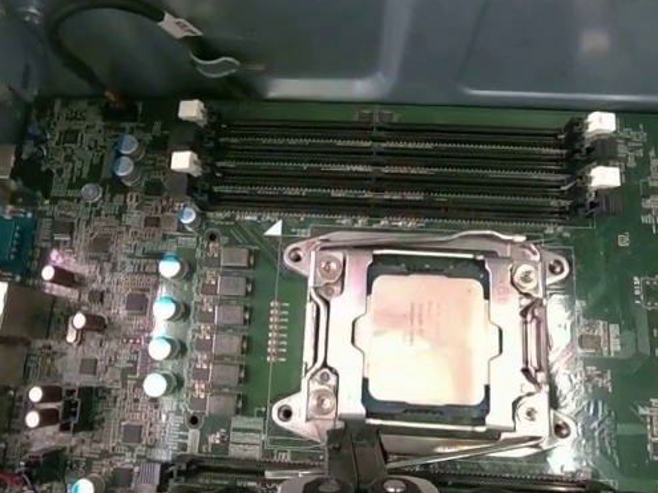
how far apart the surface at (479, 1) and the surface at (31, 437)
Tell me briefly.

Looks like 20.5 centimetres.

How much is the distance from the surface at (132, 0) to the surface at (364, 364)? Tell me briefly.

My estimate is 13.7 centimetres.

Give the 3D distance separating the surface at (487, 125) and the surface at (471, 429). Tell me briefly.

11.2 centimetres

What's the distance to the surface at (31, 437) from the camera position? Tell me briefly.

Around 18.2 centimetres.

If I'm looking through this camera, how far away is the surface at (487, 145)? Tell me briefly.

Looks like 20.1 centimetres.

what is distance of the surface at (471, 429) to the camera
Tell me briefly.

The surface at (471, 429) sits about 17.6 centimetres away.

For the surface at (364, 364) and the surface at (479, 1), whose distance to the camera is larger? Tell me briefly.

The surface at (364, 364), it's more distant.

